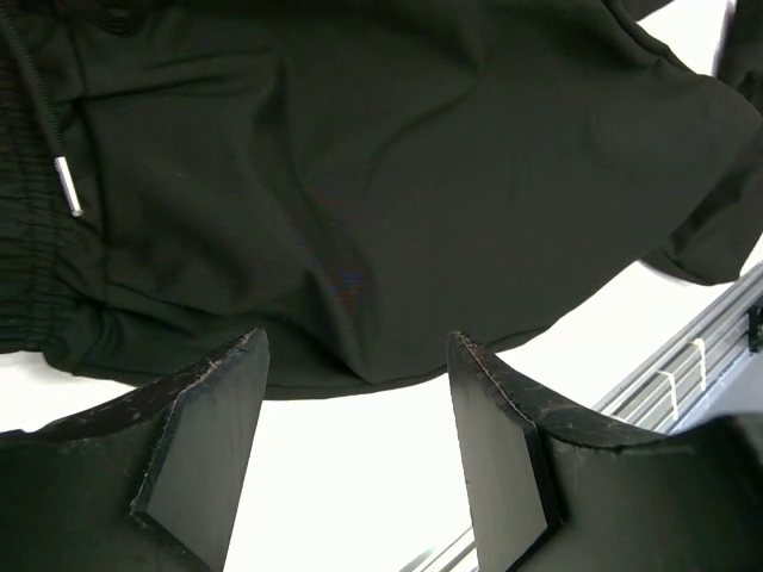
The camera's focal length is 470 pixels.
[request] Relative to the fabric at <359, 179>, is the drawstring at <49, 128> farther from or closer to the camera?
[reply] Closer
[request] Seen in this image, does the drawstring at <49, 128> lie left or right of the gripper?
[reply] Left
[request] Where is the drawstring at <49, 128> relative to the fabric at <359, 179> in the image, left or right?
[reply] Left
